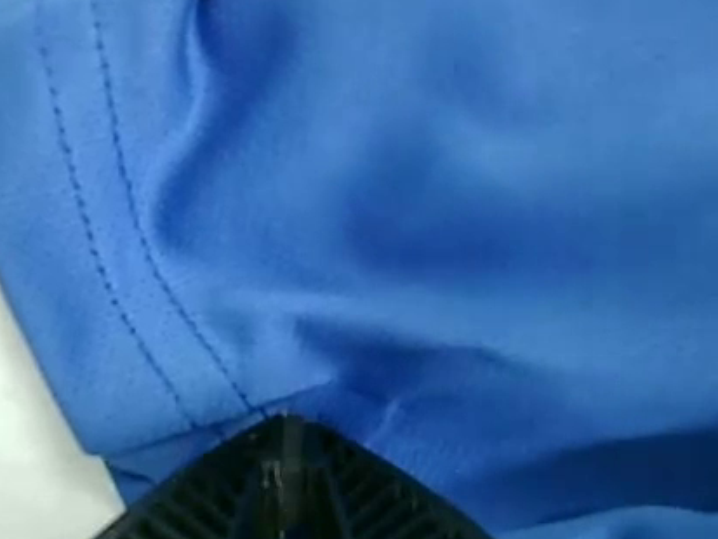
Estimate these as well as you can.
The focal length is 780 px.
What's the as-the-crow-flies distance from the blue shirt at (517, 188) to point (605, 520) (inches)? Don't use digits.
Two inches
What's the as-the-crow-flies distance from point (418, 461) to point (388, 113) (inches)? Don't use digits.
Two inches
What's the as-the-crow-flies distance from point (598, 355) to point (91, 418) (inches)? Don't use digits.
Three inches
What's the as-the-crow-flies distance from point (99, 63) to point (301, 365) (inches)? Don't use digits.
Two inches
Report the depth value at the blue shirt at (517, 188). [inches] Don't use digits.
Five inches
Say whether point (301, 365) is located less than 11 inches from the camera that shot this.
Yes
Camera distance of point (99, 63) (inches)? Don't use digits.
Five inches
